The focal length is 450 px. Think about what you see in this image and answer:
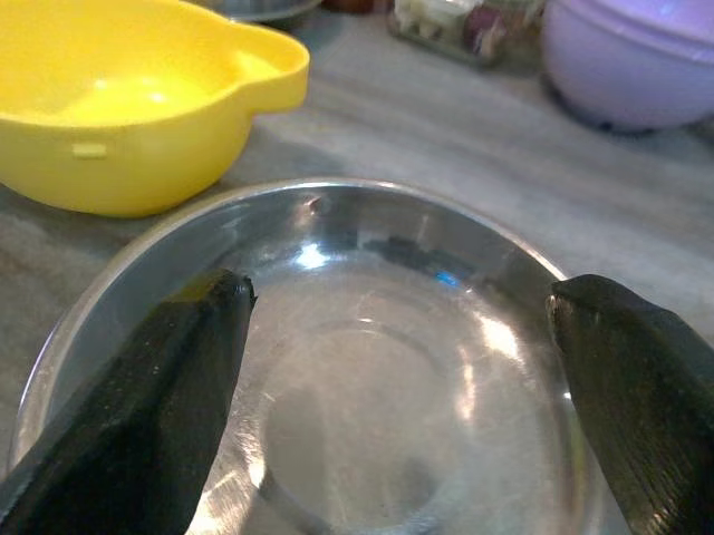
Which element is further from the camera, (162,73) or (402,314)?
(162,73)

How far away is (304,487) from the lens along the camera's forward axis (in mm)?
132

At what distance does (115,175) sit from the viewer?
15.5 centimetres

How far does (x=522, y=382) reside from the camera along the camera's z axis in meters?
0.162

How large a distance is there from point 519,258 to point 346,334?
7.1 cm

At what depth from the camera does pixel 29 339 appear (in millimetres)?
152

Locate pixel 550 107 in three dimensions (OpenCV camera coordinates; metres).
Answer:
(0.147, -0.115, 0.339)

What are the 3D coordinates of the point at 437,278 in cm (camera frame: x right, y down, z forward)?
(3.3, 0.8, 18.5)

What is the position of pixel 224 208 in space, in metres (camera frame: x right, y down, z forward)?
(-0.046, -0.018, 0.158)

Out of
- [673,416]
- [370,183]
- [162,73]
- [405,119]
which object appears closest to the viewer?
[673,416]

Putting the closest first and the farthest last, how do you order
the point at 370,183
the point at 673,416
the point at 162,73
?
1. the point at 673,416
2. the point at 370,183
3. the point at 162,73

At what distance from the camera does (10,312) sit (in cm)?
15.6

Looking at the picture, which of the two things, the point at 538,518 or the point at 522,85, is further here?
the point at 522,85

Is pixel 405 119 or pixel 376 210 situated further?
pixel 405 119

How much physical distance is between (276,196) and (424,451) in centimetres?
10.3

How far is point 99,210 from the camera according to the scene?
17.3 cm

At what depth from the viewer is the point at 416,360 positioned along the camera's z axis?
16.8 centimetres

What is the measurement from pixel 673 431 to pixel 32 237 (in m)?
0.212

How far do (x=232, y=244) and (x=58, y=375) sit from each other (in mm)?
72

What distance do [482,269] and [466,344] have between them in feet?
0.100

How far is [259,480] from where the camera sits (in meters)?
0.132

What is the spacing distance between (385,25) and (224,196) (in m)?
0.297

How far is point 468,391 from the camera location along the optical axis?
162 mm
